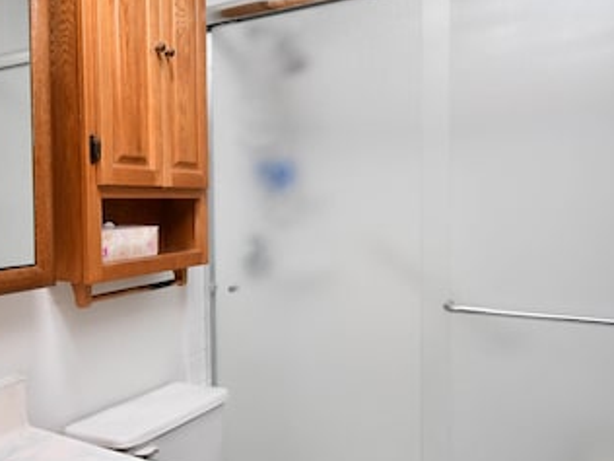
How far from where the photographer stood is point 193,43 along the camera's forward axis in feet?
4.45

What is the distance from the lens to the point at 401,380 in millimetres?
1576

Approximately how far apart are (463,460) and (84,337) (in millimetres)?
1110

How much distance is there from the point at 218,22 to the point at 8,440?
4.56 ft

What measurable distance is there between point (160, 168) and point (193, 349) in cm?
71

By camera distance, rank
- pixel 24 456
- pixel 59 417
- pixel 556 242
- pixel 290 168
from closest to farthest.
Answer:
pixel 24 456
pixel 59 417
pixel 556 242
pixel 290 168

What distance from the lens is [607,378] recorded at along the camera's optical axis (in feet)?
4.51

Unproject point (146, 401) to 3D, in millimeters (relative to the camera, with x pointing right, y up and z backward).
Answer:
(-456, -474, -1381)

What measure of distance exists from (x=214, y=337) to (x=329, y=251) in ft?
1.73

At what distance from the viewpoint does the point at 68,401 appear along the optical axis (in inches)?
47.3

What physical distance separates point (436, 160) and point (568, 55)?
16.0 inches

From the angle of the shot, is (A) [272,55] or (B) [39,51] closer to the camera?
(B) [39,51]

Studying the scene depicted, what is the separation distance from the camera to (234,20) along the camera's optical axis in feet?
5.57

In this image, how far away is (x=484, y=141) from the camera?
145 centimetres

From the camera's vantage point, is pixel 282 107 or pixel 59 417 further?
pixel 282 107

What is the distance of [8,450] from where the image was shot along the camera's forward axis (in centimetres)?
96

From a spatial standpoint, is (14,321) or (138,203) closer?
(14,321)

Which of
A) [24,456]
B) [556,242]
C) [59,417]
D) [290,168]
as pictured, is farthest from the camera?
[290,168]

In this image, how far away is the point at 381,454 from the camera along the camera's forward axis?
1613 mm

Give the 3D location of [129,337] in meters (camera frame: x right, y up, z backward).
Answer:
(-0.51, -0.30, -1.39)

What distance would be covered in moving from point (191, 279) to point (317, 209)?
482mm

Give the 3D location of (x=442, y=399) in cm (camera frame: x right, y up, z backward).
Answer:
(38, -49, -153)

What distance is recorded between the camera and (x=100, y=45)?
3.51 feet
